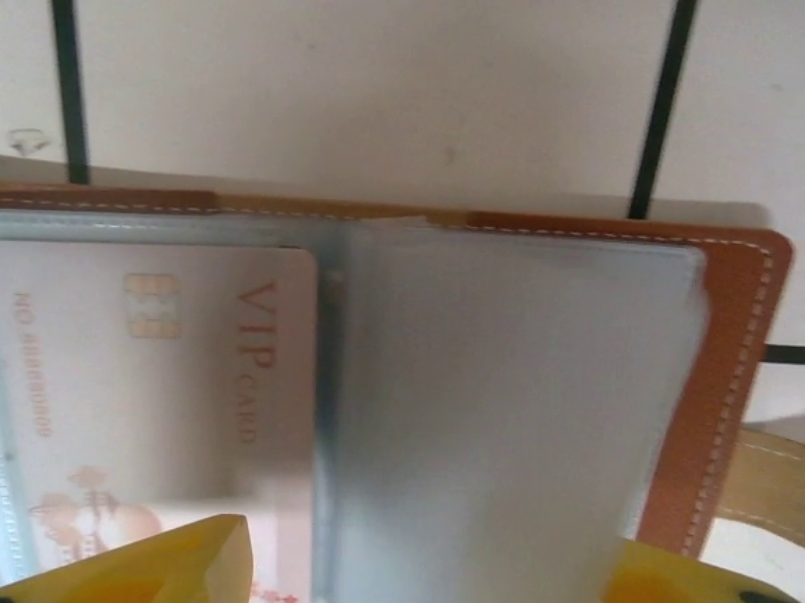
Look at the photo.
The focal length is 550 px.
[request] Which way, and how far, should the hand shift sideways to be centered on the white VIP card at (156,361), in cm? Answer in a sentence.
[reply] The side offset from the fingertips to the white VIP card at (156,361) works out to 3.8 centimeters left.
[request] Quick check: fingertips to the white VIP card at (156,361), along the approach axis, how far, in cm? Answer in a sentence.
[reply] The white VIP card at (156,361) lies ahead of the gripper tips, along the gripper axis, by 1.7 centimeters.
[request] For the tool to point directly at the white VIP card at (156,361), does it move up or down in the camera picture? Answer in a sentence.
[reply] To be aimed dead at the white VIP card at (156,361), I should move in my camera view up.
